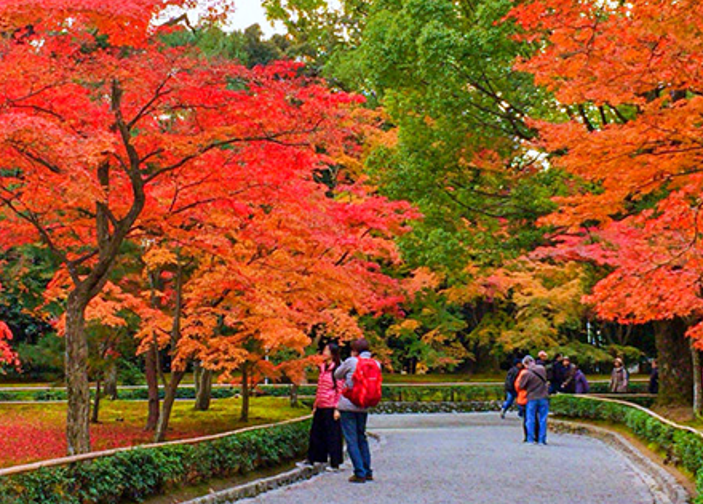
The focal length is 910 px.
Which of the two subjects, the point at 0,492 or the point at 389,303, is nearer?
the point at 0,492

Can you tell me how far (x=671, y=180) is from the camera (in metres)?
13.5

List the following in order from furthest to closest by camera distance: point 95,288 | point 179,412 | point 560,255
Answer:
point 179,412 > point 560,255 > point 95,288

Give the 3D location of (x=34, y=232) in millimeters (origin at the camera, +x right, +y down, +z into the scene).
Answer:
(-5424, -325, 15382)

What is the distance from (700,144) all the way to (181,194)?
6965mm

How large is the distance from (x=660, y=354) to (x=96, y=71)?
55.5 feet

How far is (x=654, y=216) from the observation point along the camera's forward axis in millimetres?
16372

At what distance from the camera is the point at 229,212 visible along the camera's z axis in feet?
46.9

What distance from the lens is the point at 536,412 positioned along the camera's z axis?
18290mm

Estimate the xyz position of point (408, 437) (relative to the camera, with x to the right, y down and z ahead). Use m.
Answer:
(1.18, 3.90, 19.92)

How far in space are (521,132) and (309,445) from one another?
921cm

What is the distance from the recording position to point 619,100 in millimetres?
11513

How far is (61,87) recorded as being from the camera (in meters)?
11.6

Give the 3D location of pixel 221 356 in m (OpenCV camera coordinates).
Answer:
(-2.29, 1.81, 16.14)

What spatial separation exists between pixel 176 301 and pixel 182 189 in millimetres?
3315

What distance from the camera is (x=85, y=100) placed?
11735mm

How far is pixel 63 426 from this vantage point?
67.8ft

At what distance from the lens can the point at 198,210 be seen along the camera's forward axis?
1375 cm

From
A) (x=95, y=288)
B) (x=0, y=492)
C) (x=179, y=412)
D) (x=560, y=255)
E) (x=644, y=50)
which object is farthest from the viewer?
(x=179, y=412)

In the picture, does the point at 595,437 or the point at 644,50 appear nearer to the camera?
the point at 644,50

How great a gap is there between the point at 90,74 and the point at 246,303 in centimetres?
586

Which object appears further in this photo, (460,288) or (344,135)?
(460,288)

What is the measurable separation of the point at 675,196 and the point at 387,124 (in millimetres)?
21966
